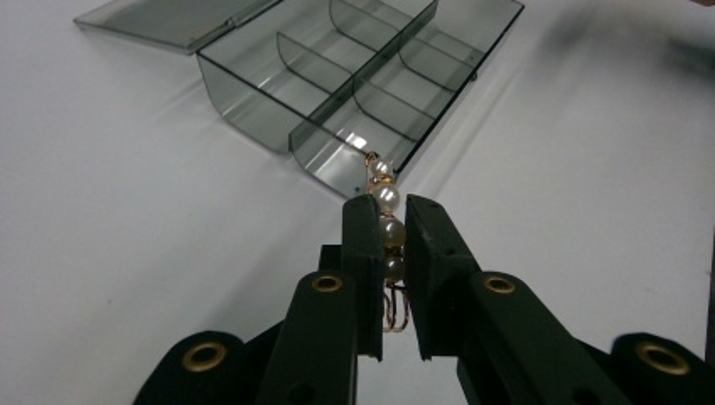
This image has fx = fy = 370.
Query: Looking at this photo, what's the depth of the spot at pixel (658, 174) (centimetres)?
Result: 25.2 centimetres
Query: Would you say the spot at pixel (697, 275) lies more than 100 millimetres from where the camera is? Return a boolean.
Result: true
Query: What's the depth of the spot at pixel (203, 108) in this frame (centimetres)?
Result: 22.7 centimetres
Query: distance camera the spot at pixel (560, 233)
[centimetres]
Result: 21.6 centimetres
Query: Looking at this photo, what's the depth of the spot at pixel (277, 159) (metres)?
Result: 0.215 metres
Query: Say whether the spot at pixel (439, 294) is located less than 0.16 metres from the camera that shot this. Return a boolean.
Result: true
